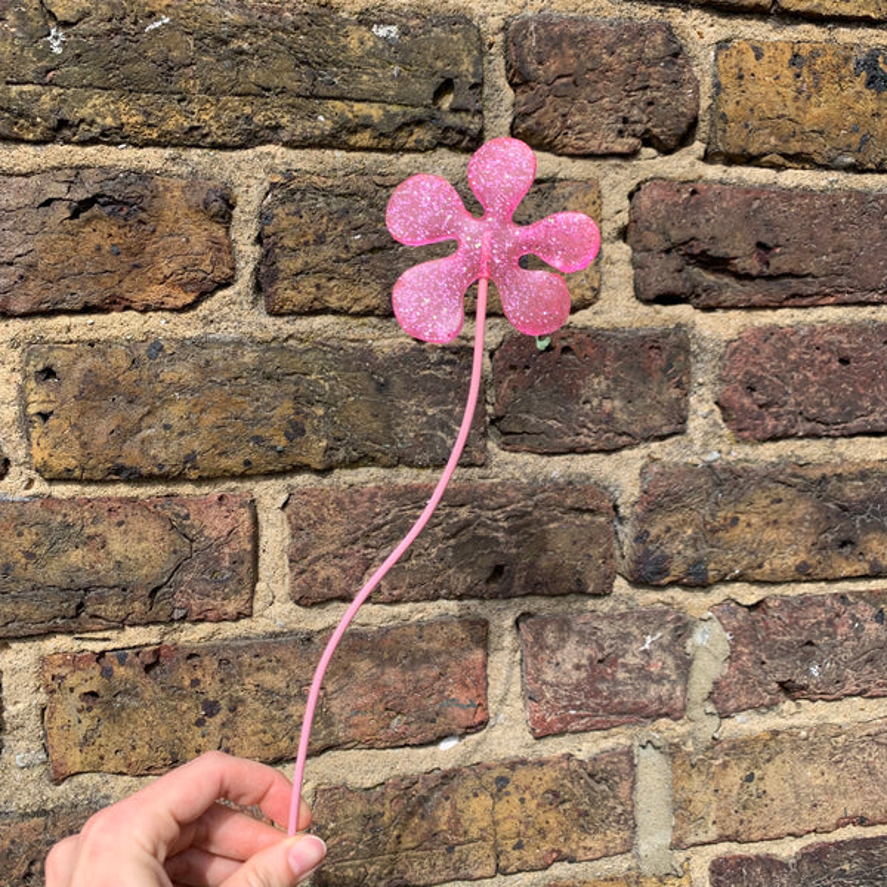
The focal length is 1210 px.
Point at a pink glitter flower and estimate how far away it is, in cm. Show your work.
Pixel: (485, 247)
Endpoints: (396, 240), (599, 234)
Span in the image = √((599 − 396)² + (240 − 234)²) = 203 px
Actual span ≈ 8.3 cm
Depth = focal length × actual span / span in the image = 1210 × 8.3 / 203 = 49.5 cm
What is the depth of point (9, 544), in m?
0.534
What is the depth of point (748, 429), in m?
0.577
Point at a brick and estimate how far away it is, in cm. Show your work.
Pixel: (241, 405)
Endpoints: (28, 410), (481, 401)
Span in the image = √((481 − 28)² + (410 − 401)²) = 453 px
Actual span ≈ 20.2 cm
Depth = focal length × actual span / span in the image = 1210 × 20.2 / 453 = 54.0 cm
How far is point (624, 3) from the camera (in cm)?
55.3
